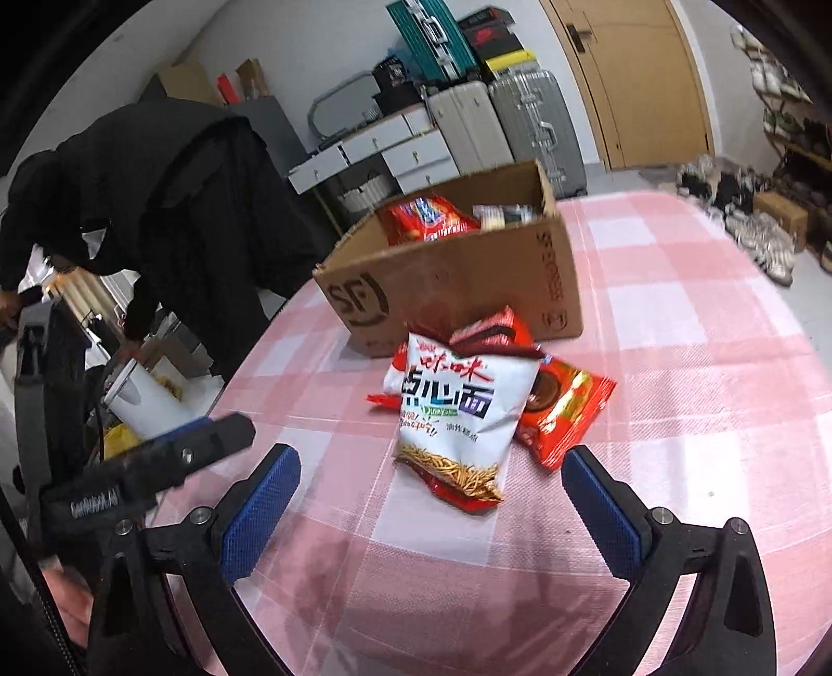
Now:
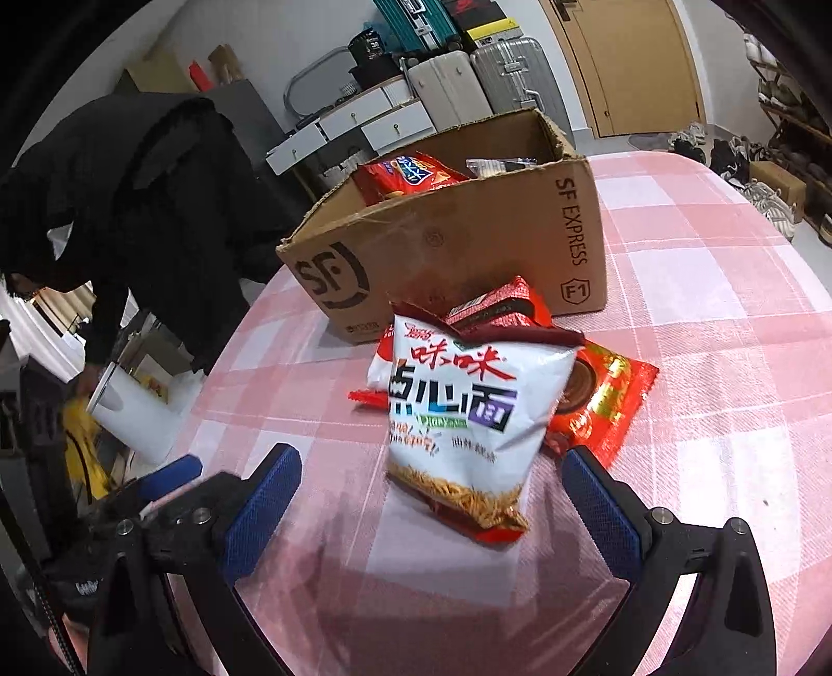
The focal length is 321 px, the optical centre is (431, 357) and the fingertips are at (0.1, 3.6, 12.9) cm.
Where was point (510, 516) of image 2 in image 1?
[489, 489]
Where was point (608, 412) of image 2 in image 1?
[570, 414]
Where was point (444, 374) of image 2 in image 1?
[443, 376]
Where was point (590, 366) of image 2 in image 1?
[557, 378]
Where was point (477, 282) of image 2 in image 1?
[476, 310]
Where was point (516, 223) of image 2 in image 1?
[505, 267]
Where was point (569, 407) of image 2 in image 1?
[538, 408]
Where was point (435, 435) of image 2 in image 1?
[434, 421]
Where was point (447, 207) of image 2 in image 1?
[453, 253]
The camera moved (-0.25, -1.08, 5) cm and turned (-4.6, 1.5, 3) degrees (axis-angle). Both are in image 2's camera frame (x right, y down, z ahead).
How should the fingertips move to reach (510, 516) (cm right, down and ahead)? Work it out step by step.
Match in image 1: (489, 489)
Lens distortion: too large to triangulate
Depth ≈ 12.2 cm
Right of the camera ≈ 3.4 cm
Down from the camera ≈ 6.8 cm
Offset = (right, down, depth) − fingertips = (3.4, 6.8, 12.2) − (0.1, 3.6, 12.9) = (3.3, 3.2, -0.7) cm
Is that point where the fingertips would close? no
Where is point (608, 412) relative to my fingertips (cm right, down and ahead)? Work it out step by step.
Match in image 1: (570, 414)
Lens distortion: too large to triangulate
Depth ≈ 13.3 cm
Right of the camera ≈ 8.4 cm
Down from the camera ≈ 2.6 cm
Offset = (right, down, depth) − fingertips = (8.4, 2.6, 13.3) − (0.1, 3.6, 12.9) = (8.3, -1.0, 0.4) cm
Is that point where the fingertips would close? no
